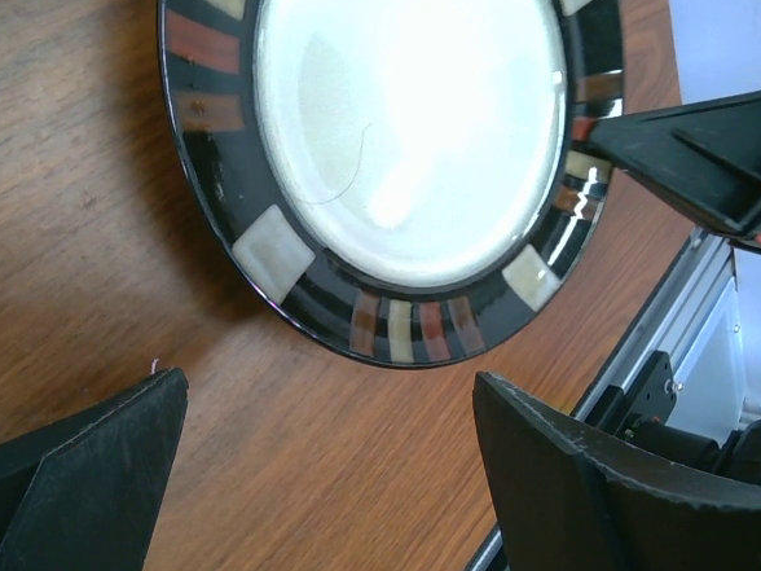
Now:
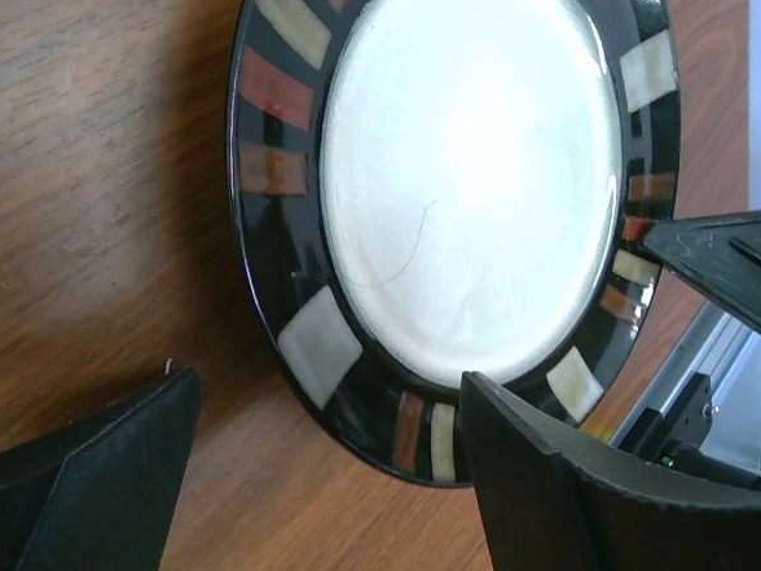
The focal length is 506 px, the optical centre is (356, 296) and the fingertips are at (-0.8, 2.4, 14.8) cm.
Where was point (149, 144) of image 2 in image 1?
[109, 140]
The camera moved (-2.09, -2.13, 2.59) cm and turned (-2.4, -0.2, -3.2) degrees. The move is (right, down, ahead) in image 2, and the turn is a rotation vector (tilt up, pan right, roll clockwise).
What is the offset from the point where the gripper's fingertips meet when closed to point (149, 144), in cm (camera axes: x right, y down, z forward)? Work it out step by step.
Match in image 1: (109, 140)
Lens distortion: small
Without the rotation = (109, 140) rotated by (2.4, 0.2, 3.2) degrees = (117, 103)
Parallax in y = 103 - 144 = -41 px
Pixels from centre = 103 - 296 = -193 px
Depth = (focal length * move down - pixels from centre * move ahead) / parallax = (506 * (-2.13) - (-193) * 2.59) / (-41) = (-1077.78 - (-499.87)) / (-41) = -577.91 / (-41) = 14.1 cm
Right of the camera = (x - centre x) * depth / focal length = (149 - 356) * 14.1 / 506 = -5.8 cm
Down from the camera = (y - centre y) * depth / focal length = (144 - 296) * 14.1 / 506 = -4.2 cm
From the fingertips = (right, down, depth) - fingertips = (-5.8, -4.2, 14.1) - (-0.8, 2.4, 14.8) = (-5.0, -6.6, -0.7) cm
If I closed now, would that point be between the fingertips? no
